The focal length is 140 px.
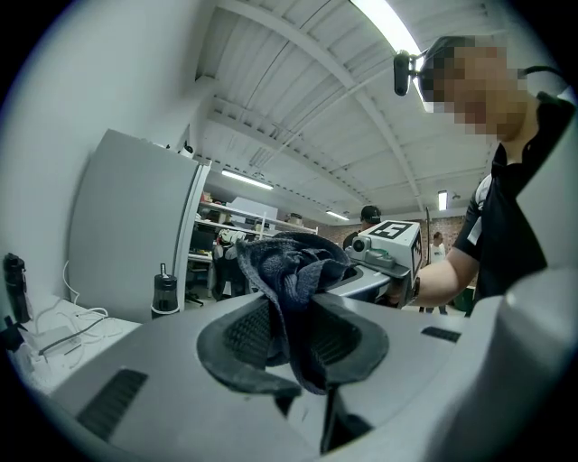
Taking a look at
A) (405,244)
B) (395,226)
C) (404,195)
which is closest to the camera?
(405,244)

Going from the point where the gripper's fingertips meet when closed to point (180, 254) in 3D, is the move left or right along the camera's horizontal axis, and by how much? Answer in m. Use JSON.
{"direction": "left", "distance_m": 0.485}

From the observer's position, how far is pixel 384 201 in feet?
11.862

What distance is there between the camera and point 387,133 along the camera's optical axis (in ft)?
4.395

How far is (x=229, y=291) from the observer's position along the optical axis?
141.7 centimetres

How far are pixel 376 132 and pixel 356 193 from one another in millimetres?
2054

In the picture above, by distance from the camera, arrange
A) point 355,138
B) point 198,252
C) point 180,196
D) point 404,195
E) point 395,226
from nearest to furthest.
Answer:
point 395,226
point 180,196
point 355,138
point 198,252
point 404,195

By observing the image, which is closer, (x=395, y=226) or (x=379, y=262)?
(x=379, y=262)

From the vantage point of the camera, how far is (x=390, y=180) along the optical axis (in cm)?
257.4

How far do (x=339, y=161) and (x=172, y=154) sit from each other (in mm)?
2625

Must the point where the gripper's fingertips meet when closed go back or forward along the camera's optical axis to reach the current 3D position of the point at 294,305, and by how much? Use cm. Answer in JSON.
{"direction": "back", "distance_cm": 2.3}

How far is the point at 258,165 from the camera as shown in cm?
297.8

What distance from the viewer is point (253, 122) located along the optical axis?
5.820 feet

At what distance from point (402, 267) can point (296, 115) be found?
215.9cm

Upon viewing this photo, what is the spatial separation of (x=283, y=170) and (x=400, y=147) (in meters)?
2.395

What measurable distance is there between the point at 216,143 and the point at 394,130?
10.113 ft

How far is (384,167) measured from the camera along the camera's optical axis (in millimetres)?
2228

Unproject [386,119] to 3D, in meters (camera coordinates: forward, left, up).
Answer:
(1.292, -1.262, 1.407)

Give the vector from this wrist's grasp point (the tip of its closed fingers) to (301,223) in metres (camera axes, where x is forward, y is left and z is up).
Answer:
(4.070, -0.339, 0.150)

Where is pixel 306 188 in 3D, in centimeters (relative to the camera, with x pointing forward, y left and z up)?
(380.7, -47.7, 109.9)

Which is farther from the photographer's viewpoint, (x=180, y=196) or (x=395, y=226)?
(x=180, y=196)

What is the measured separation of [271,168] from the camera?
3.056 metres

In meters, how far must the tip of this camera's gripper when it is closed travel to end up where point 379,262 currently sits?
0.109

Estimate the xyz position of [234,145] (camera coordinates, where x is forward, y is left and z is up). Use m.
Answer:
(2.341, 1.088, 1.585)

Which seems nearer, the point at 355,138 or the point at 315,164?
the point at 355,138

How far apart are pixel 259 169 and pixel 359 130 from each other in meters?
2.186

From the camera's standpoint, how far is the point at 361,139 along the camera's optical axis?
176.1cm
